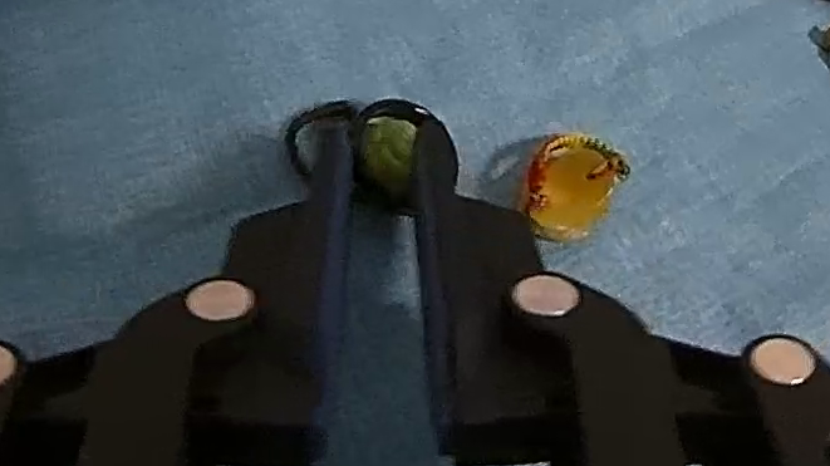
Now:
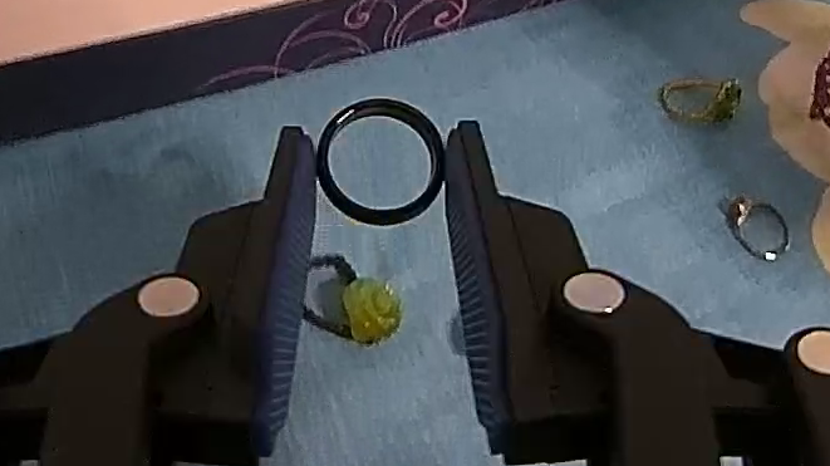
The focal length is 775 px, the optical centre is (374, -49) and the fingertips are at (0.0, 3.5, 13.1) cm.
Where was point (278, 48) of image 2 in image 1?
out of view
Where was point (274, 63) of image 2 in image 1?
out of view
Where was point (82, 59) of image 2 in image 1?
out of view
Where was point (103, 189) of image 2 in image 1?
[71, 31]
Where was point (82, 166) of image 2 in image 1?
[47, 6]
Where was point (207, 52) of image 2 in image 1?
out of view
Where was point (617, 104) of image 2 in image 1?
out of view
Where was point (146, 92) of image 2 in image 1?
out of view
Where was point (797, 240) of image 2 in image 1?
out of view
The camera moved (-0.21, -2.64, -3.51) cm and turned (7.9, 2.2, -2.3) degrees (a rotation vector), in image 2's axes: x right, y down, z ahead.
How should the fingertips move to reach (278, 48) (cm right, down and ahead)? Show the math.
In image 1: out of view, so can't triangulate
Depth by eye: about 21.0 cm
Right of the camera = (x - centre x) * depth / focal length = (278 - 374) * 21.0 / 775 = -2.6 cm
Down from the camera = (y - centre y) * depth / focal length = (48 - (-49)) * 21.0 / 775 = 2.6 cm
From the fingertips = (right, down, depth) - fingertips = (-2.6, 2.6, 21.0) - (0.0, 3.5, 13.1) = (-2.6, -0.9, 7.9) cm
If I closed now, would that point be between the fingertips? no
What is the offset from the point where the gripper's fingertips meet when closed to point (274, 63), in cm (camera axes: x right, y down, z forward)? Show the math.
In image 1: out of view, so can't triangulate
Depth by eye: about 21.4 cm
Right of the camera = (x - centre x) * depth / focal length = (274 - 374) * 21.4 / 775 = -2.8 cm
Down from the camera = (y - centre y) * depth / focal length = (63 - (-49)) * 21.4 / 775 = 3.1 cm
From the fingertips = (right, down, depth) - fingertips = (-2.8, 3.1, 21.4) - (0.0, 3.5, 13.1) = (-2.8, -0.4, 8.3) cm
If I closed now, would that point be between the fingertips? no
